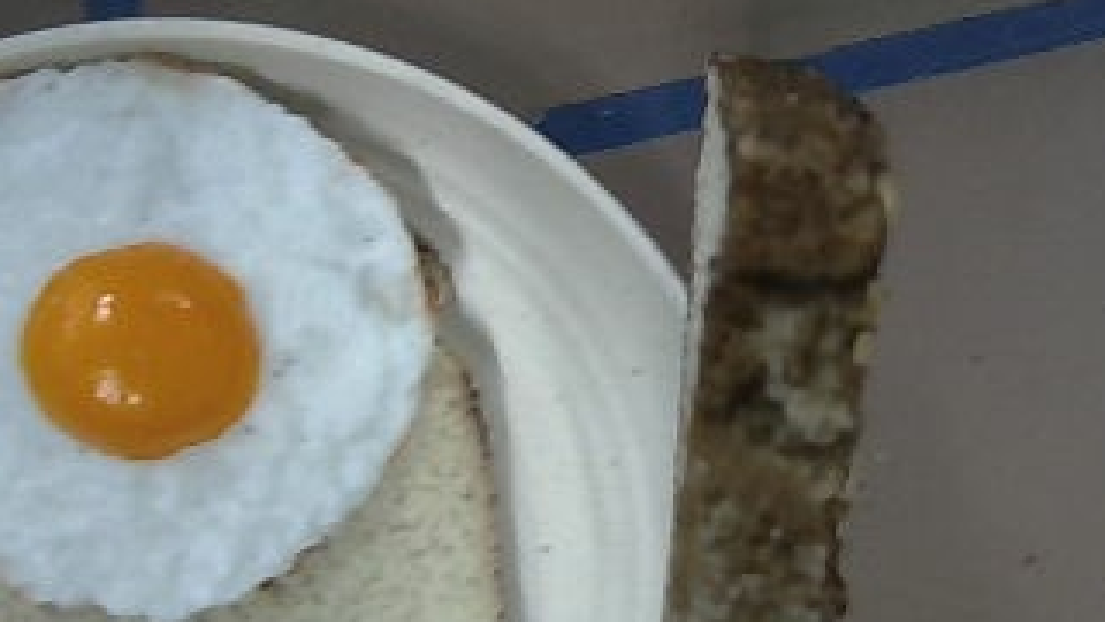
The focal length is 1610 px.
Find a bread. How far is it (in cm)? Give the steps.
Location: (792, 160)
Edge pixels: (677, 501), (842, 516)
Apparent span = √((842 − 677)² + (516 − 501)²) = 166 px
Actual span ≈ 1.7 cm
Depth = focal length × actual span / apparent span = 1610 × 1.7 / 166 = 16.5 cm
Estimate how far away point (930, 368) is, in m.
0.33
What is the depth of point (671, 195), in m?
0.31
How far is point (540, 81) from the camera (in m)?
0.30
